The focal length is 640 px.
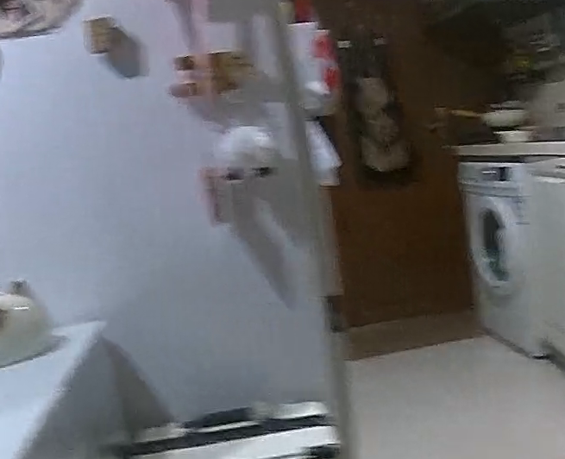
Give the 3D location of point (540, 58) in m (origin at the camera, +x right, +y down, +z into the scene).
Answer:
(1.273, -0.891, 2.928)

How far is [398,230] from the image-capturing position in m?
3.32

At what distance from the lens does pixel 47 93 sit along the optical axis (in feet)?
3.55

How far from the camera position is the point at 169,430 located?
3.594ft

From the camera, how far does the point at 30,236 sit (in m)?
1.10

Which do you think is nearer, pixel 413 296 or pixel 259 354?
pixel 259 354

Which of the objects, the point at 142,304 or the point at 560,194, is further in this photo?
the point at 560,194

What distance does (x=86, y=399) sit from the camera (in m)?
0.85

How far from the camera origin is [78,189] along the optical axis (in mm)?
1102

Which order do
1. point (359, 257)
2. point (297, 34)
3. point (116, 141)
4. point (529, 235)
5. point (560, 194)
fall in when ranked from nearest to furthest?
point (116, 141)
point (560, 194)
point (529, 235)
point (297, 34)
point (359, 257)

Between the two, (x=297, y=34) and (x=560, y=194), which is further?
(x=297, y=34)

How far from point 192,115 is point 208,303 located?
1.104 ft

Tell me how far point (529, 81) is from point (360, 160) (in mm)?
1019

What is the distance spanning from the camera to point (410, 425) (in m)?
2.20

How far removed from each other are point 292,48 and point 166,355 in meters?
0.61

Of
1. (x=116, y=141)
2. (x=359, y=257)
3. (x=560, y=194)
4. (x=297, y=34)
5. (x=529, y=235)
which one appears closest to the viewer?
(x=116, y=141)

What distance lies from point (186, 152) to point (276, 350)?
1.283 ft

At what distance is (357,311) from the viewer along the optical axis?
3345 mm

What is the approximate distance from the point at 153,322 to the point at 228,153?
1.094 ft

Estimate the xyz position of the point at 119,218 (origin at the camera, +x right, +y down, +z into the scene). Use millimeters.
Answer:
(-285, -23, 1113)

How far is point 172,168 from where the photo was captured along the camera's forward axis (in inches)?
43.91

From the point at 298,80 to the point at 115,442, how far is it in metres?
0.71

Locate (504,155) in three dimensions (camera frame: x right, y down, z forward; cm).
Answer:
(96.4, -35.3, 268.8)
